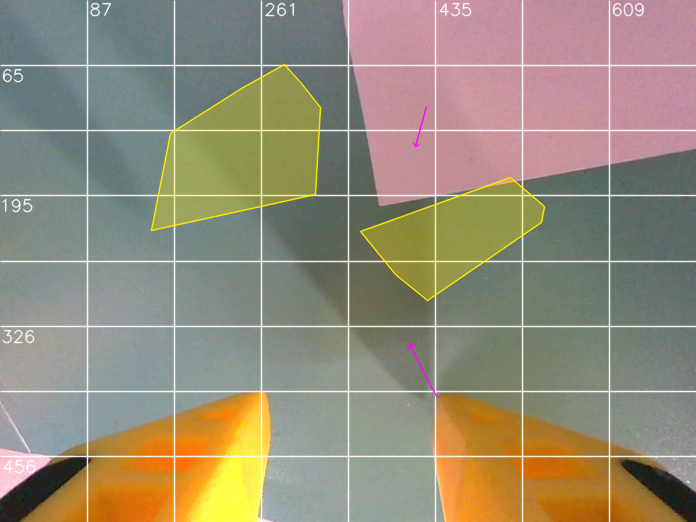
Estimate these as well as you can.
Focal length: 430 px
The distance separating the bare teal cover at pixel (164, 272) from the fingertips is 58 mm.
